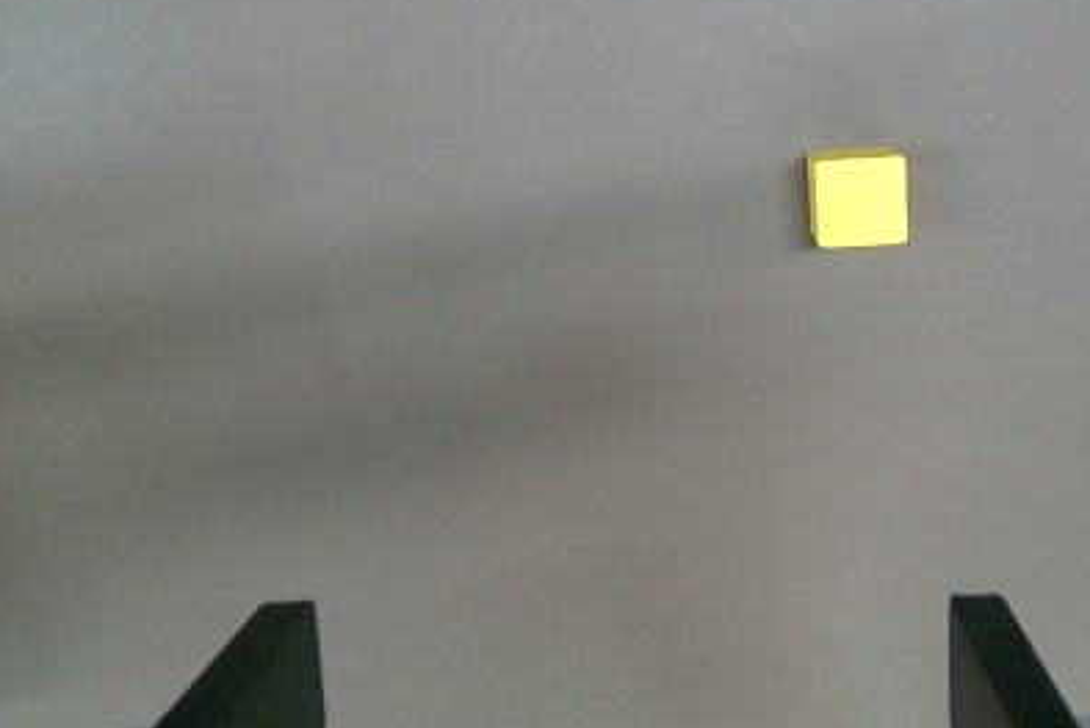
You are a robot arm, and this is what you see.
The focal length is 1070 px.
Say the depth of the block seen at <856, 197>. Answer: 58.9 cm, roughly.
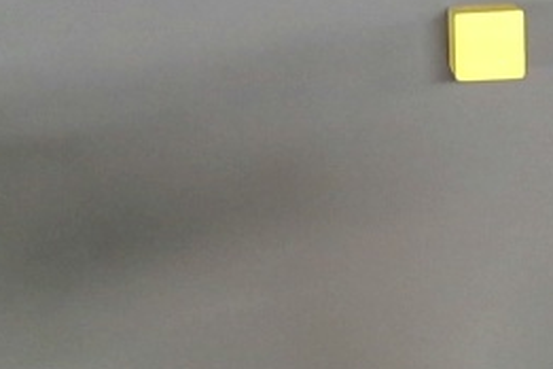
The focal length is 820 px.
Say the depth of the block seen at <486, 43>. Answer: 58.7 cm, roughly.
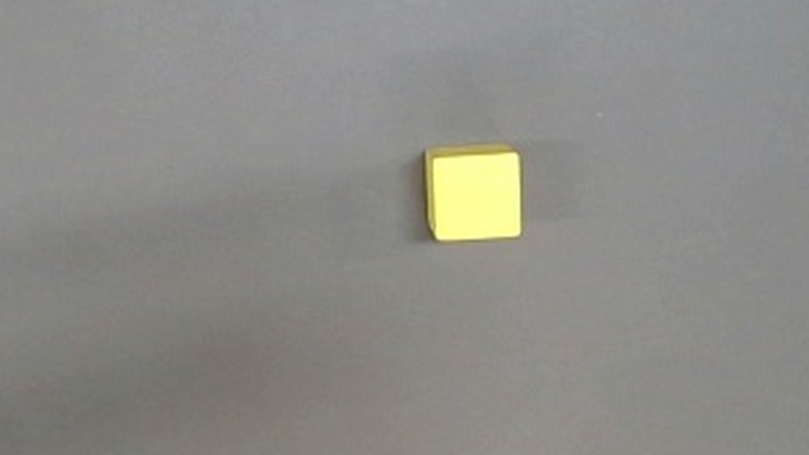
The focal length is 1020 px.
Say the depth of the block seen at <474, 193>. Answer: 58.9 cm, roughly.
